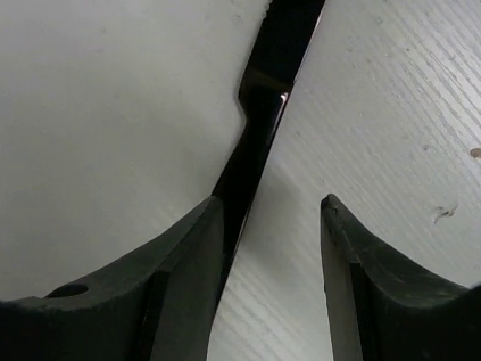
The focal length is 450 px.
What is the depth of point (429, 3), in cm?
16.9
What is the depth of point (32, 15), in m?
0.168
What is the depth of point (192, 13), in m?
0.168
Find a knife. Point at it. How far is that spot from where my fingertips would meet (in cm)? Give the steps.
Where the fingertips would meet: at (270, 206), depth ≈ 14.9 cm
Knife: at (290, 22), depth ≈ 16.8 cm
Ahead = object depth - fingertip depth = 16.8 - 14.9 = 1.9 cm
Right of the fingertips ≈ 0.7 cm
Down from the fingertips ≈ -6.6 cm
Total distance = √(ahead² + right² + down²) = √(1.9² + 0.7² + (-6.6)²) = 6.9 cm
